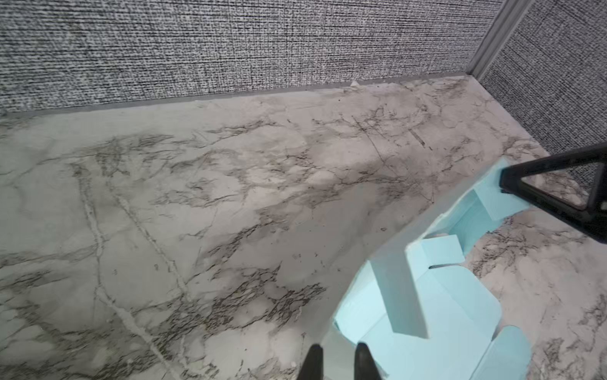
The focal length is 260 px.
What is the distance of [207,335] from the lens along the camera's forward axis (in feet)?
0.81

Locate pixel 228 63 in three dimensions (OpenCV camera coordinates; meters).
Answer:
(-0.115, -0.187, 0.447)

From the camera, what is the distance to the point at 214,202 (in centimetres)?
32.8

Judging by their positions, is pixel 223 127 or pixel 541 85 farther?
pixel 541 85

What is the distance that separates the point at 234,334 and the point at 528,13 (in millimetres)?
803

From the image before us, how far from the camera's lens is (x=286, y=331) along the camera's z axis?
25.2cm

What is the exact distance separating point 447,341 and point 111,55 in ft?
1.74

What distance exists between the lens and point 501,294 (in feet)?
0.97

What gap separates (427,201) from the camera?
0.37 metres

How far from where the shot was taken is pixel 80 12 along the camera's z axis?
355mm

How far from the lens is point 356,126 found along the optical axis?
0.44 m

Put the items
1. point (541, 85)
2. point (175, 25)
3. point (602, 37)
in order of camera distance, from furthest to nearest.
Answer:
point (541, 85)
point (602, 37)
point (175, 25)

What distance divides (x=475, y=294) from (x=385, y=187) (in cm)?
17.5

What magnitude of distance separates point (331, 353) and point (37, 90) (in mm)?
473

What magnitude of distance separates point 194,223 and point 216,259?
0.164 ft

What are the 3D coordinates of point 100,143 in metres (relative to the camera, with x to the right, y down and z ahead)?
(-0.246, -0.051, 0.359)

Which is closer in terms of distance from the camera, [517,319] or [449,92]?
[517,319]

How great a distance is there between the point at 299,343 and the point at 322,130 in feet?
0.96

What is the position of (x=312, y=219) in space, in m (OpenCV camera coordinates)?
(0.014, 0.036, 0.328)

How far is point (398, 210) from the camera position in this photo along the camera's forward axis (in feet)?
1.15

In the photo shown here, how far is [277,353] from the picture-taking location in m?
0.24

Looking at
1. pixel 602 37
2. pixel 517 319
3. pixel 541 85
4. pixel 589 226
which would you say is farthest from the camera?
pixel 541 85

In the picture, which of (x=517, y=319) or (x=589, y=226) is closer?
(x=589, y=226)
